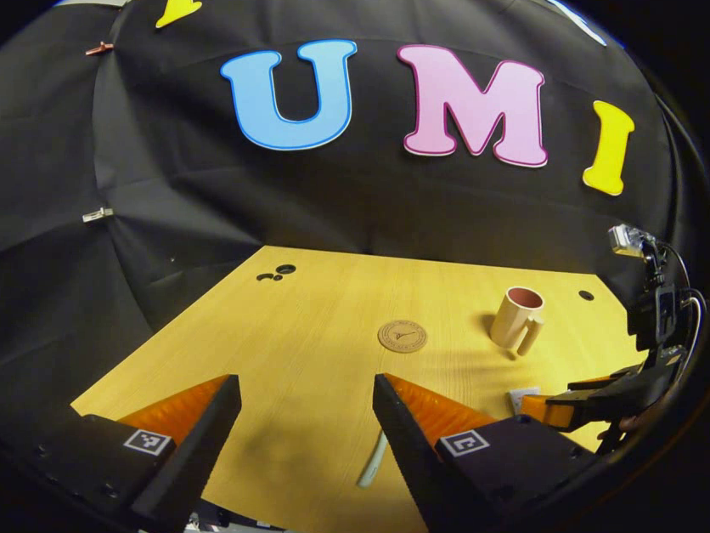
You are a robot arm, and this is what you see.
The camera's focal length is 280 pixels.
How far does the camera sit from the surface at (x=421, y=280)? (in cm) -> 65.9
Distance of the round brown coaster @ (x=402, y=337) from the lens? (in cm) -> 47.2
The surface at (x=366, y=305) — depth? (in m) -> 0.560
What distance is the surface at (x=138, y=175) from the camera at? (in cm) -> 56.0
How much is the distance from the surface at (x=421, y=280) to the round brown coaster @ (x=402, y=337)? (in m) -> 0.228
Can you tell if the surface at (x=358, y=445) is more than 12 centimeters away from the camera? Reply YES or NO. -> YES
